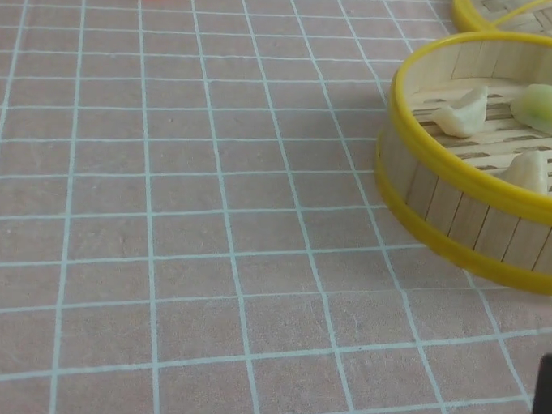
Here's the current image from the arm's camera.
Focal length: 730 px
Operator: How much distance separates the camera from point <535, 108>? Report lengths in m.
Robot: 0.520 m.
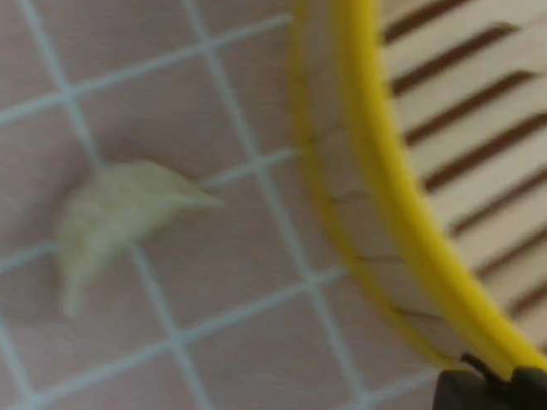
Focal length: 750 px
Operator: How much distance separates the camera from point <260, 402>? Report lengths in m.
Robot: 0.241 m.
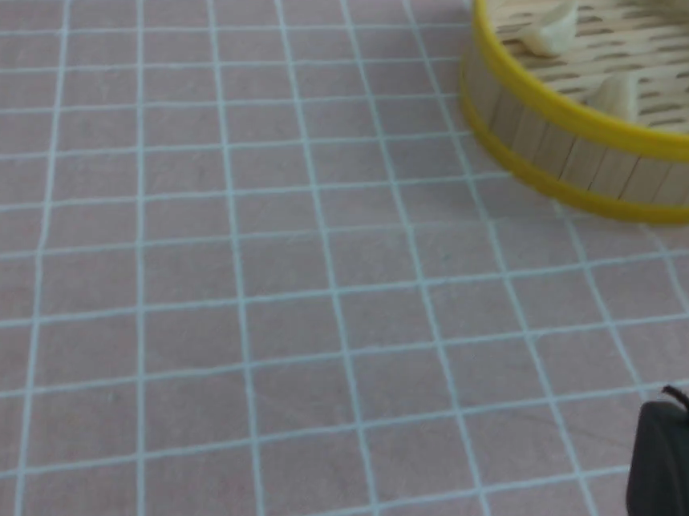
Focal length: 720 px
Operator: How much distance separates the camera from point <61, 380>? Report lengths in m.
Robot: 0.341 m.
